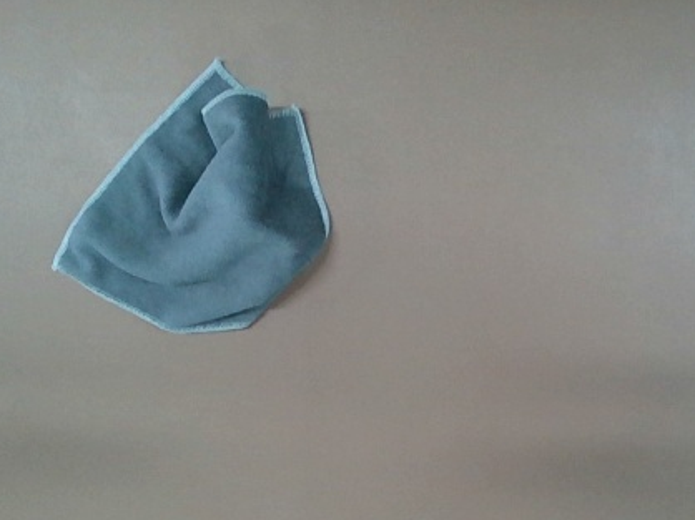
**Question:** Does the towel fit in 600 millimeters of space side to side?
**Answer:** yes

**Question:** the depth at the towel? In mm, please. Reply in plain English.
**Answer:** From the viewpoint of this photo, the towel is 529 millimeters away.

